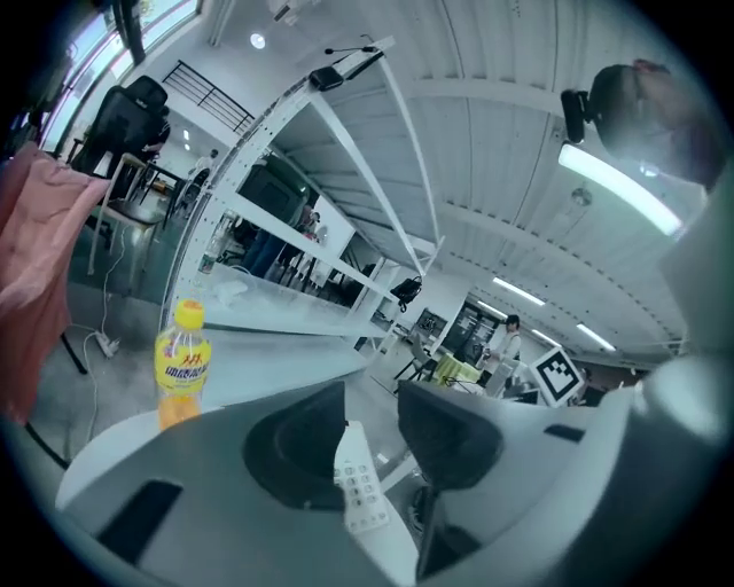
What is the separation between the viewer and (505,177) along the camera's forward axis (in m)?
1.480

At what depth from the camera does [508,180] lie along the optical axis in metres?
1.487

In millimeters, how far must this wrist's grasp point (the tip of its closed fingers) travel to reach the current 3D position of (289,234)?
610

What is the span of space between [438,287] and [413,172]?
4381 millimetres

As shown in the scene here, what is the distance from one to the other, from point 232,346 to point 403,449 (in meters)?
1.585

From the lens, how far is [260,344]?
118.3 centimetres

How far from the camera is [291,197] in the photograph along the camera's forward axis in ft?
2.192

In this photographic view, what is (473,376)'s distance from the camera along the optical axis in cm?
210.0

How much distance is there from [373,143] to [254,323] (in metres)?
1.311

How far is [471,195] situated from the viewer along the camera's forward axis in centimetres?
212.3

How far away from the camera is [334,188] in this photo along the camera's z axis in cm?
105.8

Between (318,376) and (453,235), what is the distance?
12.016 feet

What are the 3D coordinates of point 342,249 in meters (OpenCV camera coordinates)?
(-0.645, -1.097, 4.028)

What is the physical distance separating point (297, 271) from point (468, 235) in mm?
3997

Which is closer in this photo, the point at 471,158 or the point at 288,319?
the point at 288,319

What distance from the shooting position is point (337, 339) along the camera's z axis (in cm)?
218.2

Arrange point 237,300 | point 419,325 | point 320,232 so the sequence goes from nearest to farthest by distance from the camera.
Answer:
1. point 237,300
2. point 320,232
3. point 419,325

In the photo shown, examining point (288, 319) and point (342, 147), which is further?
point (288, 319)

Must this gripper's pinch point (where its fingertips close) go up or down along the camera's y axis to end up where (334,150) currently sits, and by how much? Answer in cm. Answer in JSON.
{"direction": "up", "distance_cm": 70.6}

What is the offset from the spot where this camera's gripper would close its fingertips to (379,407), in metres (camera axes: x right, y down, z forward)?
(0.093, 1.126, 1.514)

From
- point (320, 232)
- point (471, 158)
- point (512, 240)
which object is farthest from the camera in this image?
point (320, 232)

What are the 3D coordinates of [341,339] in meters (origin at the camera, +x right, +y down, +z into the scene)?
(-0.375, 0.600, 2.250)

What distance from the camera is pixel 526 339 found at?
14.631 feet

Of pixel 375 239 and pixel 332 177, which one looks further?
pixel 375 239

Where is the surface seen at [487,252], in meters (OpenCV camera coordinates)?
(2.494, -0.893, 3.175)

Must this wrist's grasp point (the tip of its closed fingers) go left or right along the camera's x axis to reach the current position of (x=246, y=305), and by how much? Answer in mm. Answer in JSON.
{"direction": "left", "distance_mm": 532}

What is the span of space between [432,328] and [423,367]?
3.209 metres
